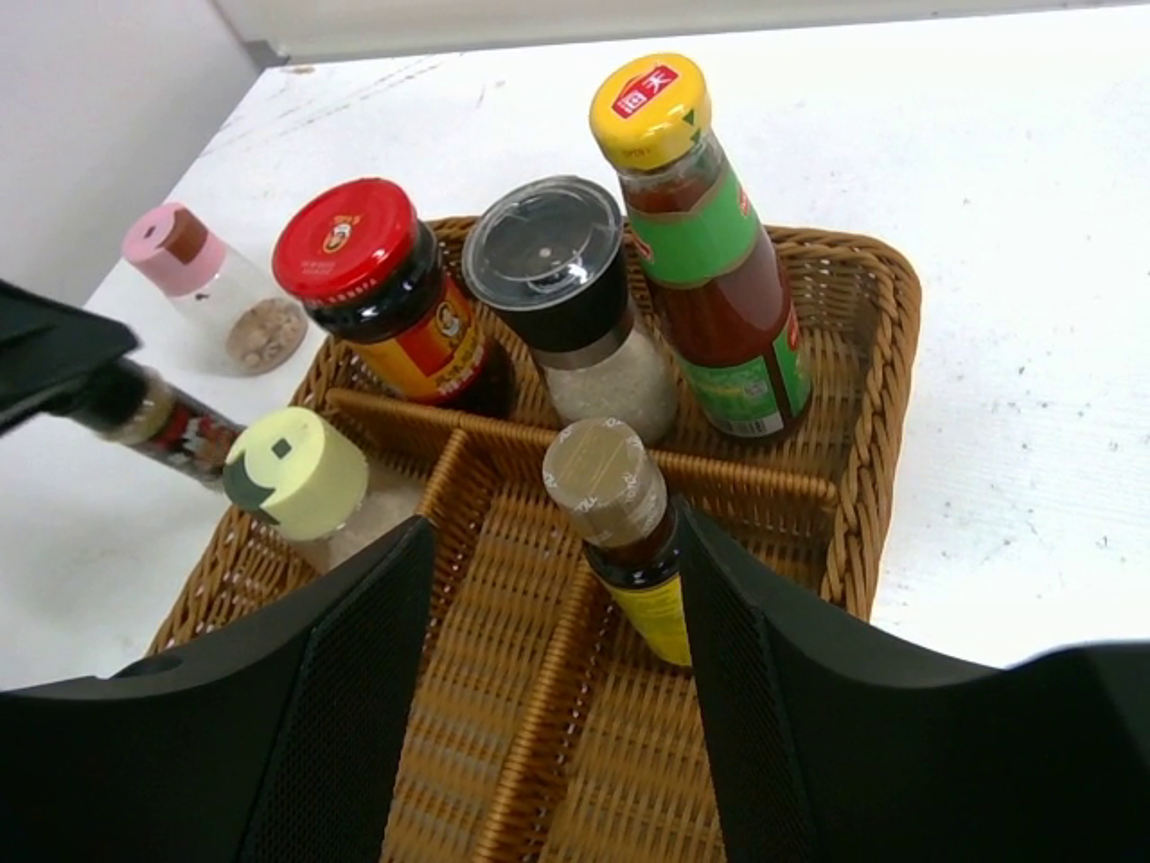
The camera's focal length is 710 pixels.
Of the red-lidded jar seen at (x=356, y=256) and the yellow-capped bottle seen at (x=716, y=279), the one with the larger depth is the red-lidded jar.
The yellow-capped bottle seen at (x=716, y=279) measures 4.1 centimetres across.
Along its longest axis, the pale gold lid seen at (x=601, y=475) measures 3.7 centimetres.
